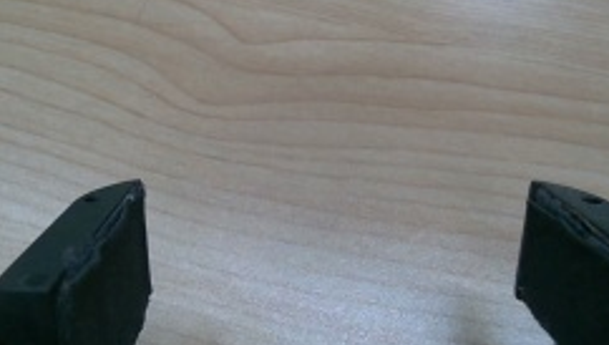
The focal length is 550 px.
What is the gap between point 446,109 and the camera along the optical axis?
0.496 ft

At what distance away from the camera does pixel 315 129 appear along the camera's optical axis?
0.149 metres

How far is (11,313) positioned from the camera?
0.063 m

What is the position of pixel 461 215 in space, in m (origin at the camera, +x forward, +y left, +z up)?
(0.135, -0.038, -0.011)

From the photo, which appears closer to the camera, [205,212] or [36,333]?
[36,333]

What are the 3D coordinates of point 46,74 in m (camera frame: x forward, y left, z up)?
(0.163, 0.078, 0.030)

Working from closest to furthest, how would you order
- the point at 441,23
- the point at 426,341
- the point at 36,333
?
the point at 36,333 → the point at 426,341 → the point at 441,23

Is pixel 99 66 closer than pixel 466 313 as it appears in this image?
No

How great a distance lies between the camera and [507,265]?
128 millimetres

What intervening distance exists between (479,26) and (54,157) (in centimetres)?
12.9

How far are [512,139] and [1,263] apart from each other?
13.3 cm

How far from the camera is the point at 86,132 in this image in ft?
0.496

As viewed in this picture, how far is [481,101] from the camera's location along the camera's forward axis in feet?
0.498

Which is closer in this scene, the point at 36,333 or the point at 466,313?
the point at 36,333

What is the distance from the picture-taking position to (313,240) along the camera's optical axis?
13.2cm

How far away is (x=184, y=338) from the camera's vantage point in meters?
0.121

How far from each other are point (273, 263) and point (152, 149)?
0.155 feet

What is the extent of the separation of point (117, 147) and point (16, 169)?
0.091 ft

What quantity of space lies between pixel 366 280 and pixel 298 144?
0.041m

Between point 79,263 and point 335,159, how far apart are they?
8.4 centimetres

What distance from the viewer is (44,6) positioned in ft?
0.585

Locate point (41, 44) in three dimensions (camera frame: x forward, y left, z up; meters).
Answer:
(0.169, 0.083, 0.040)

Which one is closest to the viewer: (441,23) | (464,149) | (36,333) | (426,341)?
(36,333)
